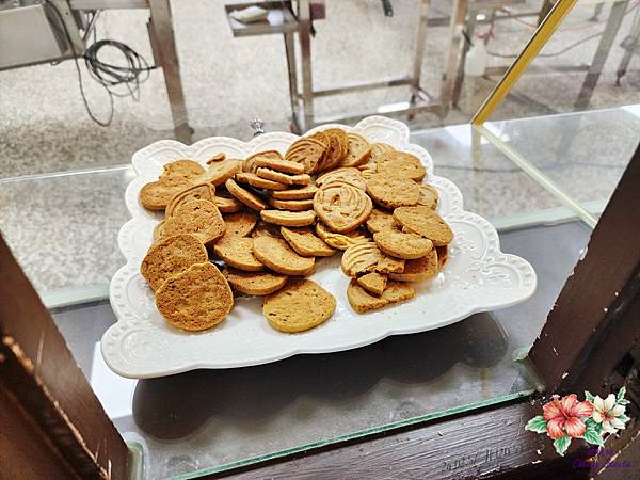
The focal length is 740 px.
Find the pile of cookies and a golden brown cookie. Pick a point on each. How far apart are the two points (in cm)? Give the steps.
Pile of cookies: pixel (291, 230), depth ~ 62.2 cm
Golden brown cookie: pixel (195, 298), depth ~ 56.1 cm
Gap across the image ~ 8.8 cm
Depth gap = 62.2 - 56.1 = 6.1 cm
Distance = sqrt(gap across the image**2 + depth gap**2) = sqrt(8.8**2 + 6.1**2) = 10.7 cm
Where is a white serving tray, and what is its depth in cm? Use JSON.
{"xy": [345, 328], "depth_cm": 56.8}
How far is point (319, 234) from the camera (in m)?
0.623
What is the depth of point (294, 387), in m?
0.561
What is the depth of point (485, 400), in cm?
55.1
